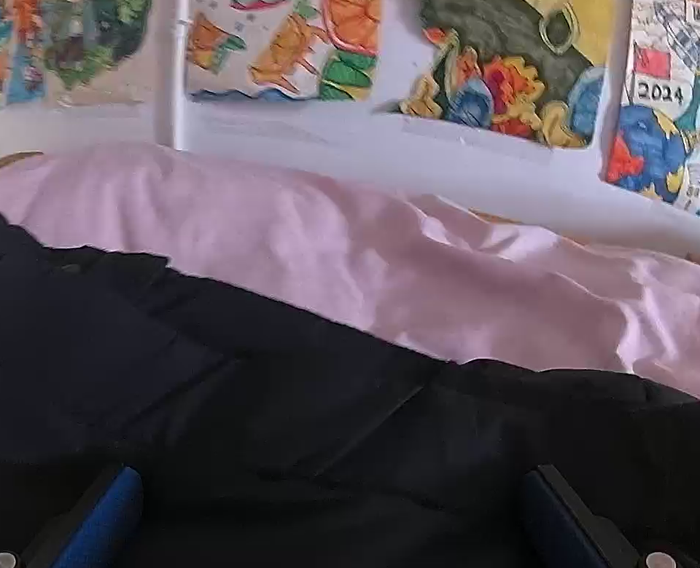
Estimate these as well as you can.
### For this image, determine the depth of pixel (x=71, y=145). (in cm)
63.6 centimetres

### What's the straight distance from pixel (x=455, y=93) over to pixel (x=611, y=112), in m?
0.183 metres

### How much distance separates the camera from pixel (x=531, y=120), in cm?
45.9 centimetres

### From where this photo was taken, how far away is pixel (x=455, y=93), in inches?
18.6 inches

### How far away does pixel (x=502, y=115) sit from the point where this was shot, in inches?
18.4 inches

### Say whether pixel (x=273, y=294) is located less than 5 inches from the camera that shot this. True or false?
false

